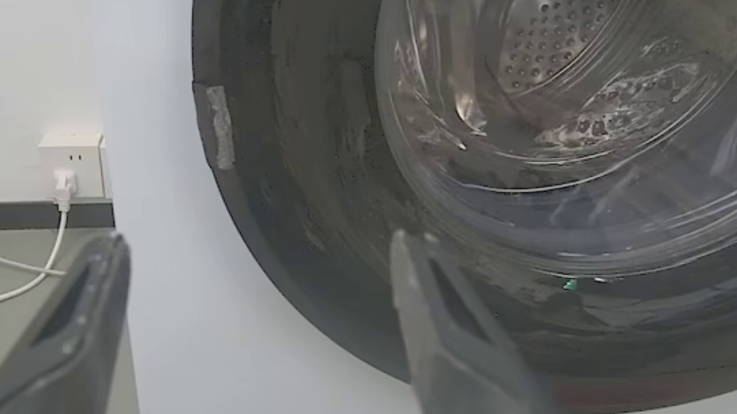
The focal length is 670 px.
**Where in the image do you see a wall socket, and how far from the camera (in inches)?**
(72, 150), 40.1 inches

